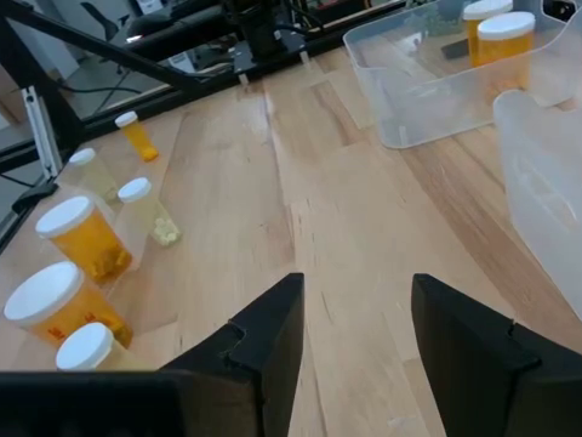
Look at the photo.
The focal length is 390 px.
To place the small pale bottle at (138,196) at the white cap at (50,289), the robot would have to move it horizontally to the left in the image.
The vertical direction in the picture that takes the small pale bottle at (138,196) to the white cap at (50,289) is down.
